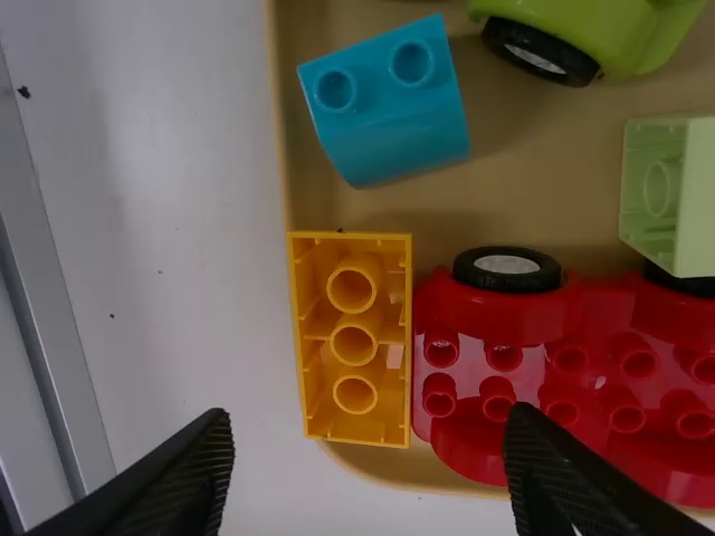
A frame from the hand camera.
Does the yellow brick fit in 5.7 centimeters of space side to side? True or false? true
